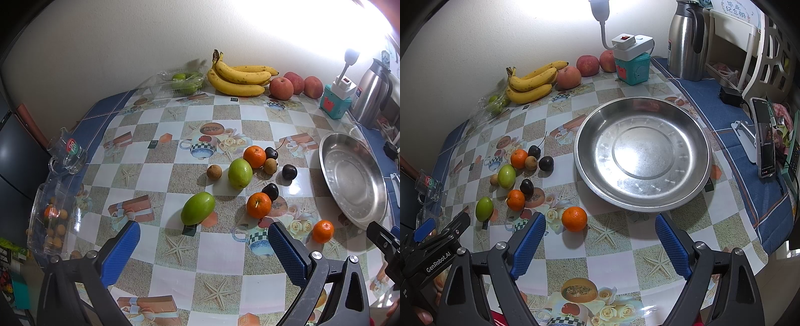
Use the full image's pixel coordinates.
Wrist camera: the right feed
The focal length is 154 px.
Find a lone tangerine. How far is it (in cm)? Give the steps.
Location: (574, 219)
Edge pixels: (560, 219), (587, 219)
Span in the image = 587 - 560 = 27 px
Real span: about 3.7 cm
Distance from the camera = focal length * real span / span in the image = 154 * 3.7 / 27 = 21.1 cm
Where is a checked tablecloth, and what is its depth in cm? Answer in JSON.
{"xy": [607, 265], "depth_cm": 18.8}
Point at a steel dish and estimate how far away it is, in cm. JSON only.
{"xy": [703, 140], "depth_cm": 21.9}
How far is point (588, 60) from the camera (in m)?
0.38
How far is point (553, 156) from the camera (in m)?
0.29
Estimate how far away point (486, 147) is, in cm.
35.9
